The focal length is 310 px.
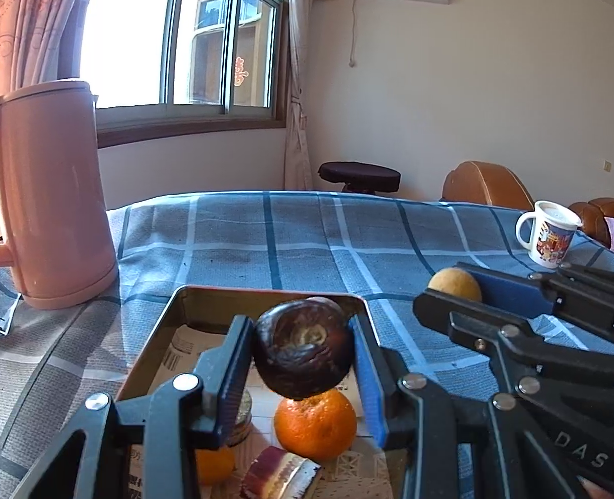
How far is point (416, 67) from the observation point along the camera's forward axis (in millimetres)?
2060

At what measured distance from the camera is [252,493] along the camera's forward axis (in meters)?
0.108

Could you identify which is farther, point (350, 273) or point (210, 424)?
point (350, 273)

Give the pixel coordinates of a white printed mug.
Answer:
(548, 236)

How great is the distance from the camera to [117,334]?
0.224 metres

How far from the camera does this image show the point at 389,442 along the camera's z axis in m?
0.066

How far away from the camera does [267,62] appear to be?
200.4 centimetres

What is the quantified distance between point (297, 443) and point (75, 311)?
0.837 feet

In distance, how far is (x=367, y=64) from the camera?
2179 millimetres

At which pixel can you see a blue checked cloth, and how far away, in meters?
(309,233), 0.411 meters

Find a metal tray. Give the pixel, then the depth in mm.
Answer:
(189, 304), 235 mm

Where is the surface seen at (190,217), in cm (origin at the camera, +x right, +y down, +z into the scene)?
(-15.6, -4.3, 38.9)

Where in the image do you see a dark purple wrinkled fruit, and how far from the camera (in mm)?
(304, 346), 106 mm

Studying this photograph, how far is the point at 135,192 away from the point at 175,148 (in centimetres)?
31.1

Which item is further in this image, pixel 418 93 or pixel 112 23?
pixel 418 93

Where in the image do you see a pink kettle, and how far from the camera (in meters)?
[43, 198], 0.212 meters

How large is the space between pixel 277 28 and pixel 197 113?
3.607ft

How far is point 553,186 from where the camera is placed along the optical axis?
1.962 metres

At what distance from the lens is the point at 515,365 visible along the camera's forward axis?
79mm

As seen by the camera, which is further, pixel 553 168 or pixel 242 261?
pixel 553 168

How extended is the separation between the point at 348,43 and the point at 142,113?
189.3cm

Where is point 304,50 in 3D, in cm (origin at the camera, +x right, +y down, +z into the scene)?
(-1.0, -157.1, 205.8)
